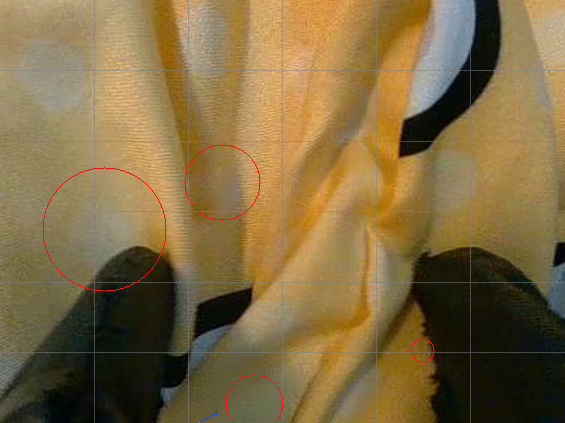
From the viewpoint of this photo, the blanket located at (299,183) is 4.0 inches away.
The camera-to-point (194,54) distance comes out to 3.9 inches.
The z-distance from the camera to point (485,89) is 4.1 inches.
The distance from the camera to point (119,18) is 3.7 inches.
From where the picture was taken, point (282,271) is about 4.0 inches away.
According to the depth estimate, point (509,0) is 4.1 inches from the camera.
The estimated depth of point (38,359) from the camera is 2.7 inches.
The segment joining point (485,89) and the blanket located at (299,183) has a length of 1.5 inches.
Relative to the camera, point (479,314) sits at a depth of 3.3 inches.
